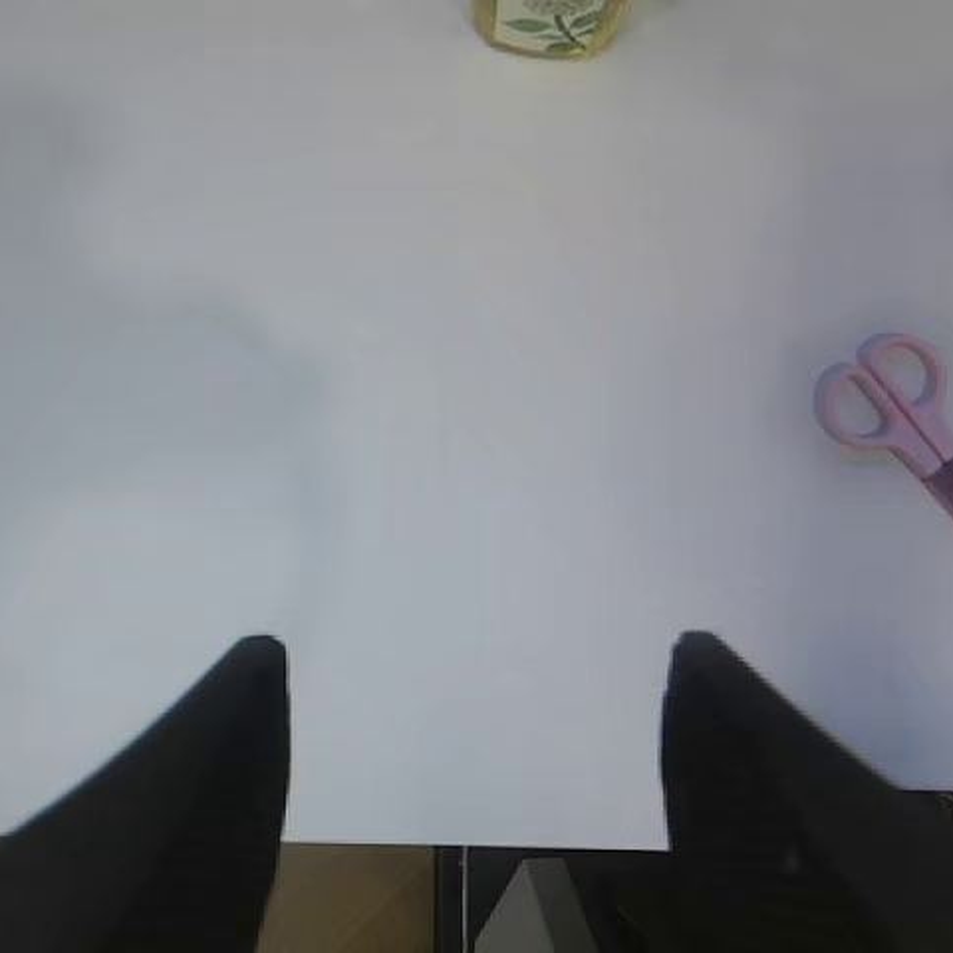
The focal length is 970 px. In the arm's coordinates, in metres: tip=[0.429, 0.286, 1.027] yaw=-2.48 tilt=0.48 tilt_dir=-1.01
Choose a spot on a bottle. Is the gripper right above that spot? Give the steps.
Bottle: pixel (541, 28)
Going straight down, the gripper lands at: (432, 601)
Error right in the image ≈ 0.040 m
Error up in the image ≈ 0.220 m
Image right, in the arm's axes = (cos(yaw), sin(yaw)) = (cos(-2.48), sin(-2.48)) = (-0.789, -0.614)
Image up, in the arm's axes = (-sin(yaw), cos(yaw)) = (0.614, -0.789)
Move = error right * image right + error up * image up = 0.040 * (-0.789, -0.614) + 0.220 * (0.614, -0.789) = (0.104, -0.198) m
Goal = tip + move = (0.429, 0.286) + (0.104, -0.198) = (0.533, 0.088) m
Length of the move = sqrt(0.104^2 + (-0.198)^2) = 0.224 m
Lined up (within 0.02 m)? 0.224 >= 0.02, so no
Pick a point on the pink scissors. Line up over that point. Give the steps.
Pink scissors: pixel (910, 431)
Going straight down, the gripper lands at: (432, 601)
Error right in the image ≈ 0.190 m
Error up in the image ≈ 0.068 m
Image right, in the arm's axes = (cos(yaw), sin(yaw)) = (cos(-2.48), sin(-2.48)) = (-0.789, -0.614)
Image up, in the arm's axes = (-sin(yaw), cos(yaw)) = (0.614, -0.789)
Move = error right * image right + error up * image up = 0.190 * (-0.789, -0.614) + 0.068 * (0.614, -0.789) = (-0.108, -0.170) m
Goal = tip + move = (0.429, 0.286) + (-0.108, -0.170) = (0.321, 0.116) m
Length of the move = sqrt((-0.108)^2 + (-0.170)^2) = 0.201 m
Lined up before the move (within 0.02 m)? 0.201 >= 0.02, so no
